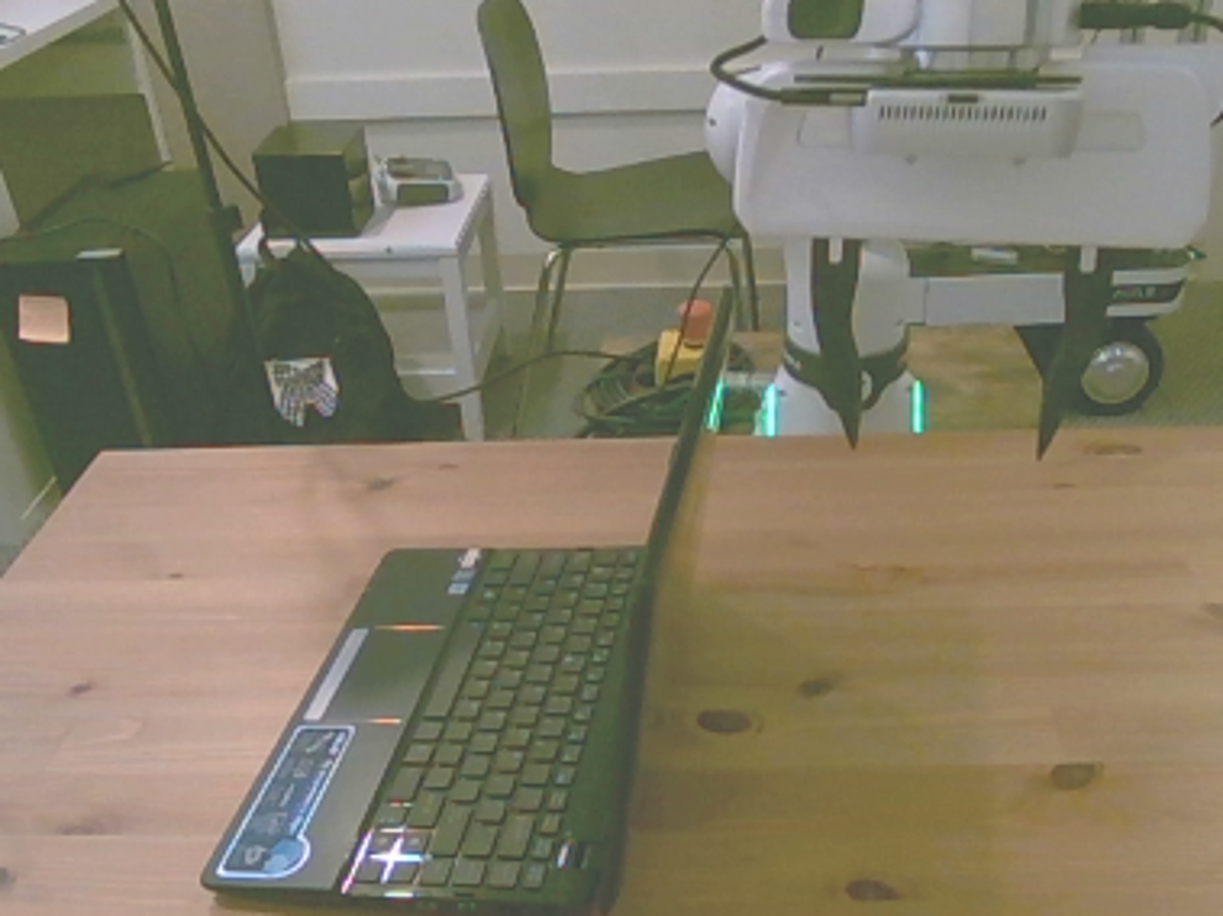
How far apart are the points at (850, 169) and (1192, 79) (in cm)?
13.8
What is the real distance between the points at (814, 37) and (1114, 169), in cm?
13.4
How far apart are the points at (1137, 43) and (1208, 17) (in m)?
0.027
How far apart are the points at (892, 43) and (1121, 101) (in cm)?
9.5
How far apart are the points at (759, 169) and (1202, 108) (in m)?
0.179
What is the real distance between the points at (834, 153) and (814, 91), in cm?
2.7
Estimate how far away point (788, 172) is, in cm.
55.2
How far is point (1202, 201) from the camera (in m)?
0.515
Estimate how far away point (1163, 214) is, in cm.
52.0
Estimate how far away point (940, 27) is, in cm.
49.4
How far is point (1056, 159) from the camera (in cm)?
52.3
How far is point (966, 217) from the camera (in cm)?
54.0
